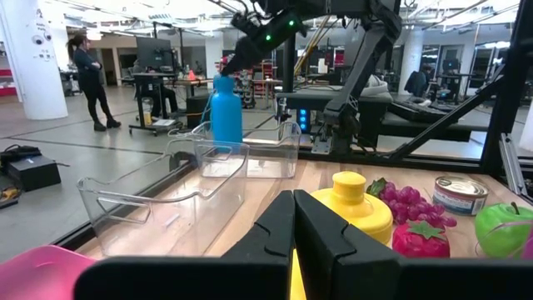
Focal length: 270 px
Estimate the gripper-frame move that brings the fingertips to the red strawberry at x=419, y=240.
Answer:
6.5 inches right, then 5.9 inches down, then 6.5 inches forward.
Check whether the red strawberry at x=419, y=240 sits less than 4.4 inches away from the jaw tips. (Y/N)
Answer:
N.
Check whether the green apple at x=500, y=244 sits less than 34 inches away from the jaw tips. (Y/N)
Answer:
Y.
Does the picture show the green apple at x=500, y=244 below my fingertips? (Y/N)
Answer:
Y.
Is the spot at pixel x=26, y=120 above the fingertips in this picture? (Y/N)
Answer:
Y.
